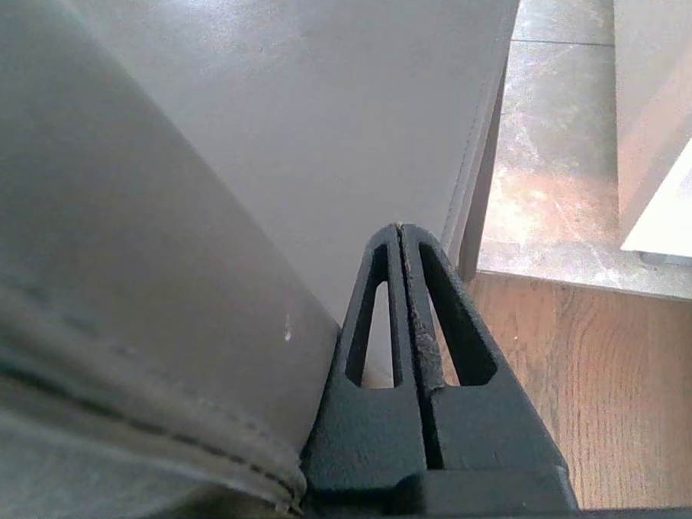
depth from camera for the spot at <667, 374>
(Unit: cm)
~70.3 cm.

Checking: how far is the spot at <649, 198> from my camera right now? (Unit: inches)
~24.5 in.

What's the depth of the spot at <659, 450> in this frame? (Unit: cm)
~65.8 cm.

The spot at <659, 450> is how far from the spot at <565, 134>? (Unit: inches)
~23.1 in.

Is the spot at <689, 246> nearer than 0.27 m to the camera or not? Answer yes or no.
No.

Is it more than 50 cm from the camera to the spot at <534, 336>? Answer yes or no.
Yes.

